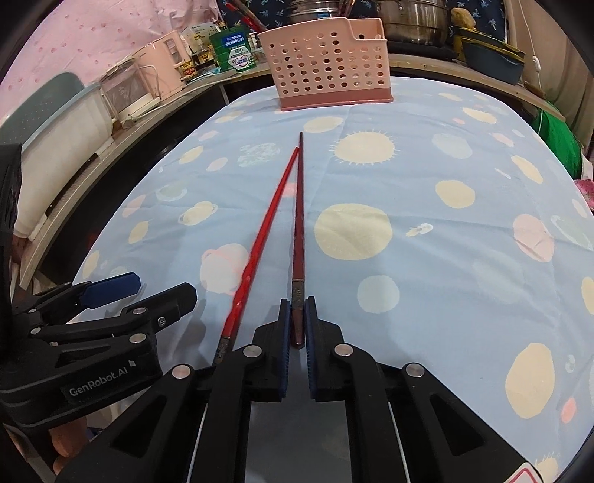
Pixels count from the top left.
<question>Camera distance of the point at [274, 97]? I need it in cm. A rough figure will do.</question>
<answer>It's about 41 cm away.</answer>
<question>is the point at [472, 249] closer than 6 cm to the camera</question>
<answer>no</answer>
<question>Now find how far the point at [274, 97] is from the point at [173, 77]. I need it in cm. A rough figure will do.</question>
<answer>Looks like 48 cm.</answer>
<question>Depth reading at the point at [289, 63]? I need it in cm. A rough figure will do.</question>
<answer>Maybe 26 cm.</answer>
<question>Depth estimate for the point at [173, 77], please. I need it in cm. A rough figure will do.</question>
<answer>53 cm from the camera.</answer>
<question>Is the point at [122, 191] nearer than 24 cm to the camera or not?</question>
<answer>no</answer>
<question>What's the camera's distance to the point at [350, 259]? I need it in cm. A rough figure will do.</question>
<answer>Around 14 cm.</answer>
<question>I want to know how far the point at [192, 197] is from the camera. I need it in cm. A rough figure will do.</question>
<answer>Depth: 23 cm.</answer>
